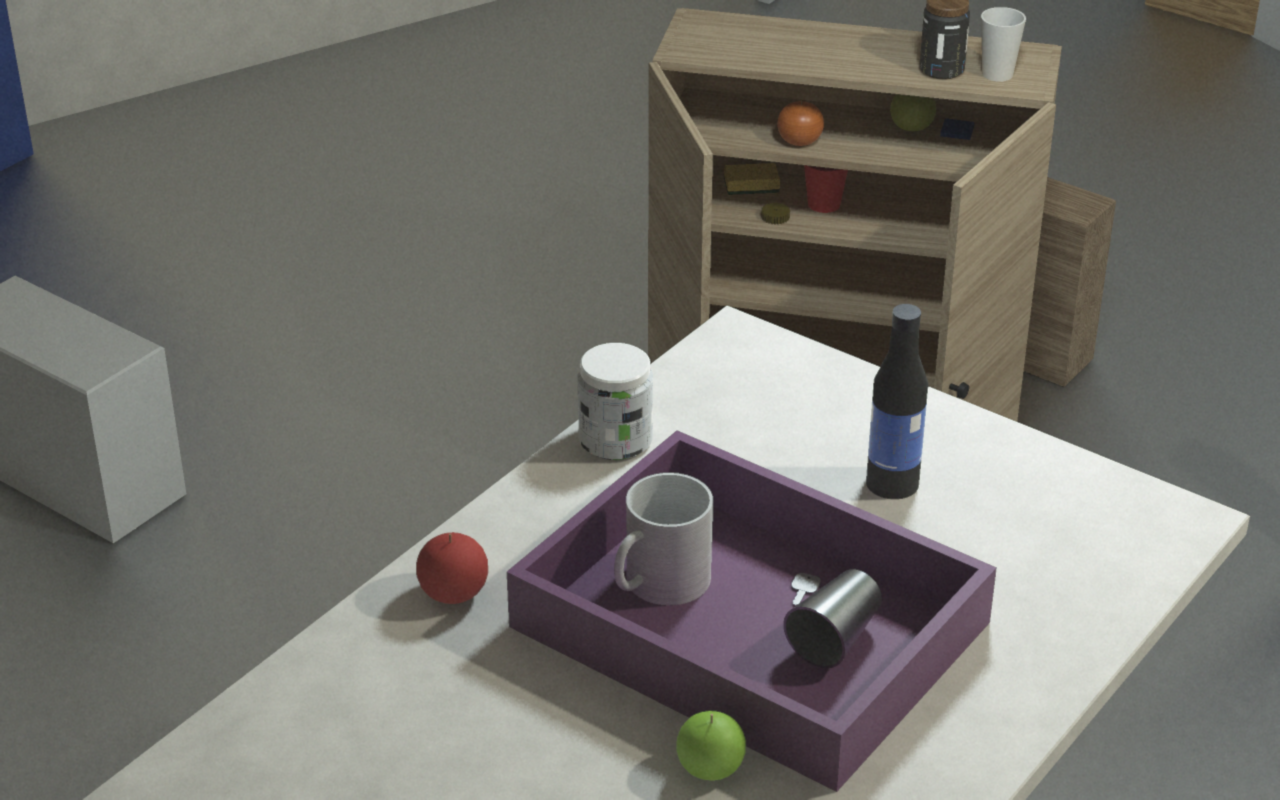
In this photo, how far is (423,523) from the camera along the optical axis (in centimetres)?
386.5

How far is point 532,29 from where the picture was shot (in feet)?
17.790

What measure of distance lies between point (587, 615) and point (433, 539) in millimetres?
205

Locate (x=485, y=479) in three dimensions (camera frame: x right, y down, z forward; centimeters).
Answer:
(-27.6, 14.2, 396.6)

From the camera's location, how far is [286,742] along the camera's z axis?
2166 mm

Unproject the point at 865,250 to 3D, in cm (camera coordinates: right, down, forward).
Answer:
(40.5, -26.8, 398.7)

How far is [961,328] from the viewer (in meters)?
3.500

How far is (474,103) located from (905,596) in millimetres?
2989

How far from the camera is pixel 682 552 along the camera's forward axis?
2.287 m

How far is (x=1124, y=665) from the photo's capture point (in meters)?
2.258

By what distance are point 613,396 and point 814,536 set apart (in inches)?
11.01

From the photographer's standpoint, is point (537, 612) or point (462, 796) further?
point (537, 612)

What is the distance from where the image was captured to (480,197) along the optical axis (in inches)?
187.75

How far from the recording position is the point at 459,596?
2301mm

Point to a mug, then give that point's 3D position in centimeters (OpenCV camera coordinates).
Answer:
(667, 539), at (2.8, 14.3, 227.4)

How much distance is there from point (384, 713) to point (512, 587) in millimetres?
184

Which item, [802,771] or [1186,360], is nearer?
[802,771]

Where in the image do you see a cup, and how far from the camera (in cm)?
(832, 618), 220.6 cm

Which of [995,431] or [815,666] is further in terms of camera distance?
[995,431]
